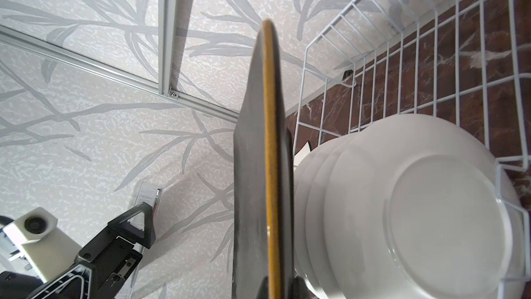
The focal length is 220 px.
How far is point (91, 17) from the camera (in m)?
0.51
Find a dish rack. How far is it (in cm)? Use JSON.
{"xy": [374, 59], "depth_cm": 44.6}
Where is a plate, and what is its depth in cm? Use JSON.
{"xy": [425, 239], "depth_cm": 16.5}
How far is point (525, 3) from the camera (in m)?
0.25
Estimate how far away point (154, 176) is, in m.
0.72
